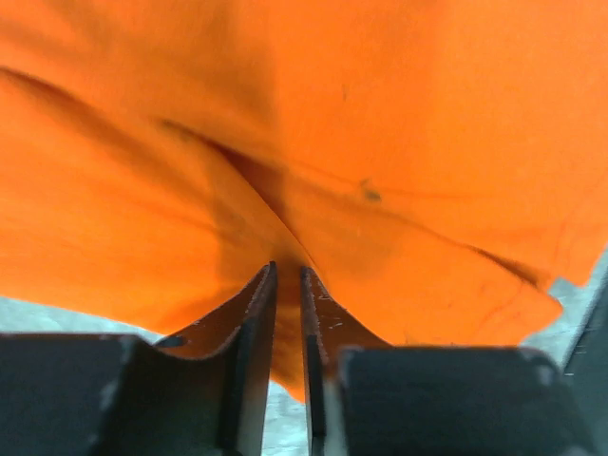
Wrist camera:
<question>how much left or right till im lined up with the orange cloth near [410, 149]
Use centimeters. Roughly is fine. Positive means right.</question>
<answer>5</answer>
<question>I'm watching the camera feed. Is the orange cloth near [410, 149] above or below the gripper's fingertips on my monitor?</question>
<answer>above</answer>
